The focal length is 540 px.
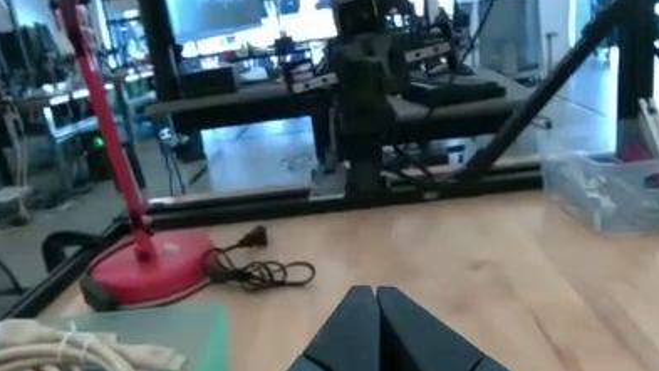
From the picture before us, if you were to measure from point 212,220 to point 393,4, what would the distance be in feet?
1.294

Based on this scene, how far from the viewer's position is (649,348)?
1.270 feet

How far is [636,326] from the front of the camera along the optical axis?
416 millimetres

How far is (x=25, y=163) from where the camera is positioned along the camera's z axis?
418.6 centimetres

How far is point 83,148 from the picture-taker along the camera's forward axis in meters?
4.556

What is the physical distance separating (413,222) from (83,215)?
12.438ft

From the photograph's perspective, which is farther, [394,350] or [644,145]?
[644,145]

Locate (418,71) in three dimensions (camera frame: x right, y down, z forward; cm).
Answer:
(9.9, -12.7, 61.4)

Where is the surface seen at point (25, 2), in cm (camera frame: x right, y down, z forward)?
(-268.0, -161.0, 478.6)

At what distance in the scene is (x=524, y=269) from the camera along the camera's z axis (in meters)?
0.528

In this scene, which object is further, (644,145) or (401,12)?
(644,145)

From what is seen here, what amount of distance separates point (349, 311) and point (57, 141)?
4.677 meters

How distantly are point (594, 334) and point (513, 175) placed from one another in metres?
0.377

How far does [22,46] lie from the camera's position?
418.5 cm

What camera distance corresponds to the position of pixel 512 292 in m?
0.488

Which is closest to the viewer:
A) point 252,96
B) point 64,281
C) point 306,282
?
point 306,282

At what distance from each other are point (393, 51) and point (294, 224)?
28.4 cm

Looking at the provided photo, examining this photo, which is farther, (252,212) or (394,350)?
(252,212)

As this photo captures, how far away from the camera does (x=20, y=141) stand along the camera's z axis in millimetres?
4110

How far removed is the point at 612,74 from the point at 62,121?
4.519m

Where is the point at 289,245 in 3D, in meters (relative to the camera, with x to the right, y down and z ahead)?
(-0.051, 0.076, 0.675)

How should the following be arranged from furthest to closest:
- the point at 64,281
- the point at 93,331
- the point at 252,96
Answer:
the point at 252,96
the point at 64,281
the point at 93,331

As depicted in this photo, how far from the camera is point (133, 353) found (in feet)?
1.163
